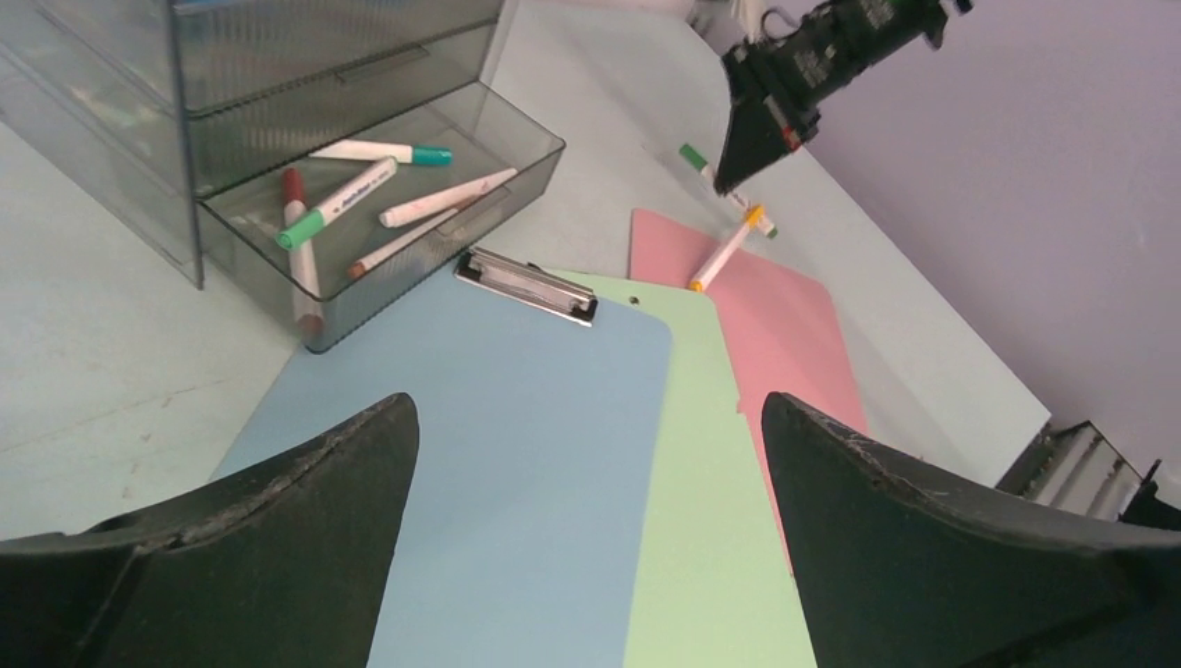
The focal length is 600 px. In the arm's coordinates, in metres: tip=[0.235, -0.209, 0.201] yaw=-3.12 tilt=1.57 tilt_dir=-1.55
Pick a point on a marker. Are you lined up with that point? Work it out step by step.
Marker: pixel (341, 201)
Going straight down, the gripper lands at: (429, 605)
Error right in the image ≈ -0.097 m
Error up in the image ≈ 0.221 m
Image right, in the arm's axes = (cos(yaw), sin(yaw)) = (cos(-3.12), sin(-3.12)) = (-1.000, -0.022)
Image up, in the arm's axes = (-sin(yaw), cos(yaw)) = (0.022, -1.000)
Move = error right × image right + error up × image up = -0.097 × (-1.000, -0.022) + 0.221 × (0.022, -1.000) = (0.102, -0.219) m
New position = tip + move = (0.235, -0.209) + (0.102, -0.219) = (0.337, -0.428) m
Distance to move = √(0.102² + (-0.219)²) = 0.242 m
Lined up (within 0.02 m)? 0.242 ≥ 0.02, so no
